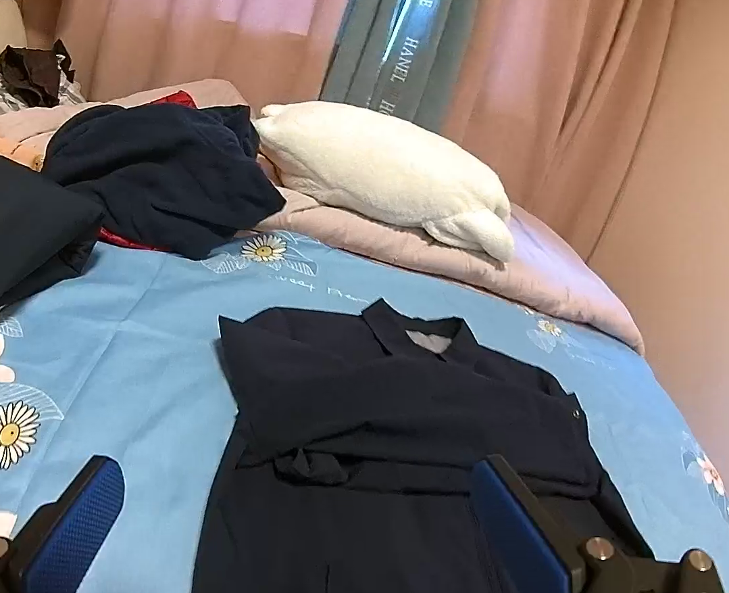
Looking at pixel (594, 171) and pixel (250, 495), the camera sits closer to pixel (250, 495).
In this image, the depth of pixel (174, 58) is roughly 115 cm.
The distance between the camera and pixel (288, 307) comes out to 52 cm.
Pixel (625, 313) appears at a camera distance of 95 cm.
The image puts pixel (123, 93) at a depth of 116 cm.
